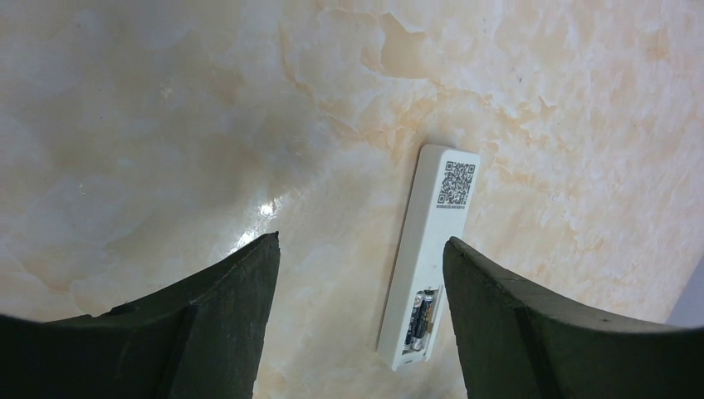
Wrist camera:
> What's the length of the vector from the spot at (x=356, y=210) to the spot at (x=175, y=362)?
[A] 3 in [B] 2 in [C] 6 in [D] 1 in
C
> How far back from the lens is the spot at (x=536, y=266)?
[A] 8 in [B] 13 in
B
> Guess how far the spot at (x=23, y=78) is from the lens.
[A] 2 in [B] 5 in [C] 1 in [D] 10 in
B
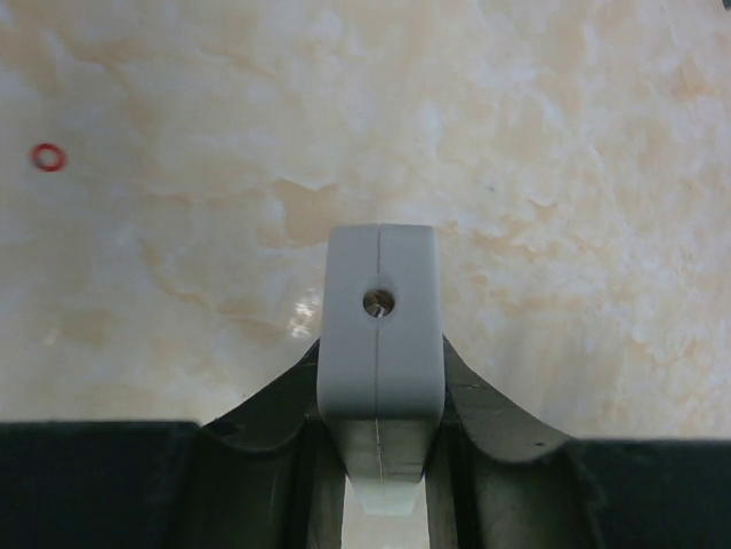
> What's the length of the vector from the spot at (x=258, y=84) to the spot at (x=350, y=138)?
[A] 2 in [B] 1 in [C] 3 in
A
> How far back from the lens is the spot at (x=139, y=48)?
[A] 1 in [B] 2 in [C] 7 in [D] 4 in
C
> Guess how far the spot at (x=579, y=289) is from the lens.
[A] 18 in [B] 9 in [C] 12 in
C
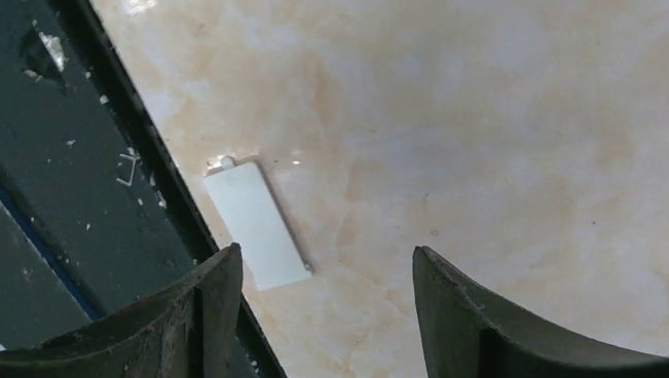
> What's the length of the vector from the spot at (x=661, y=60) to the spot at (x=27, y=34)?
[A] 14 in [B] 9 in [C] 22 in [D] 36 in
B
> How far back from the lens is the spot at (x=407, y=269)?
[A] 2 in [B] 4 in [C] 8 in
C
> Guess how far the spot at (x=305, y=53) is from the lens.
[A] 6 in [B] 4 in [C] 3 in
A
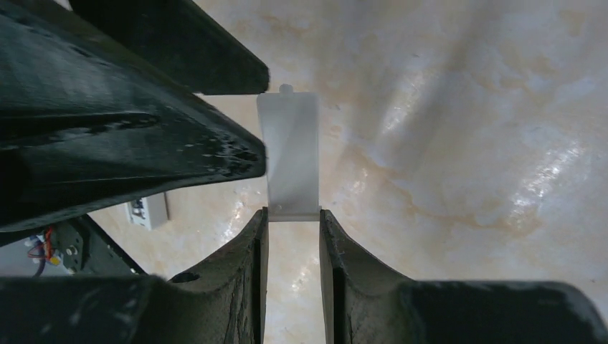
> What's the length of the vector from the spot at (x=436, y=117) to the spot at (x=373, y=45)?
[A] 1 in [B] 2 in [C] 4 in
B
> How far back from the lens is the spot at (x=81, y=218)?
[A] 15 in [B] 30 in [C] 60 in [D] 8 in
A
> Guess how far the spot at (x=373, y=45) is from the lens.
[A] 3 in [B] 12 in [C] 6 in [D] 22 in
C
